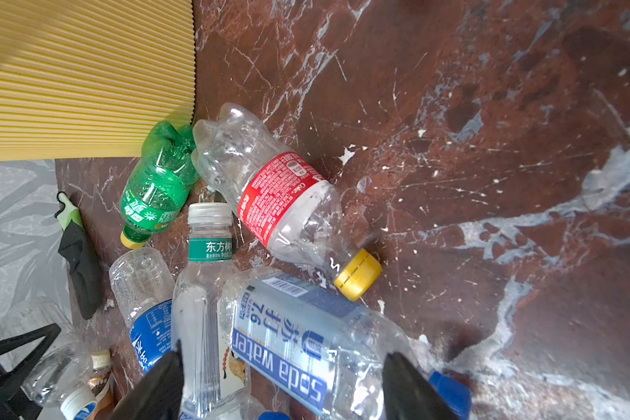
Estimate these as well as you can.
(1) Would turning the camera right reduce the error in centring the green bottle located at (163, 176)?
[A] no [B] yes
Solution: A
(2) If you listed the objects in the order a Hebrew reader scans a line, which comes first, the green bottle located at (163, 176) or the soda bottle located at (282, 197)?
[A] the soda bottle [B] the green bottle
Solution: A
